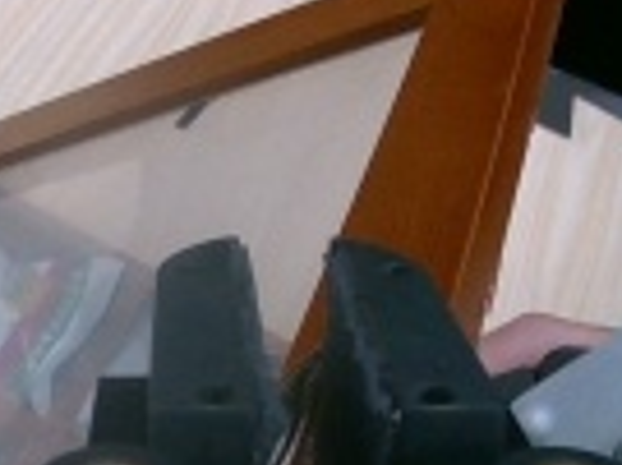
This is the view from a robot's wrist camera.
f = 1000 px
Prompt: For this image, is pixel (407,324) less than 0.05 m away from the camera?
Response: nope

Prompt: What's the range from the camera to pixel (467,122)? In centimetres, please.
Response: 16.7 cm

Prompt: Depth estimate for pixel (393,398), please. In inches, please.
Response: 3.2 in

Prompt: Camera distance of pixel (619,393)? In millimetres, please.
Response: 166 mm

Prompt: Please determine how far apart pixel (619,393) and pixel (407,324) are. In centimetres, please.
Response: 8.6 cm

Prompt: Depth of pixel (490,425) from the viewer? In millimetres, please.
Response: 79 mm

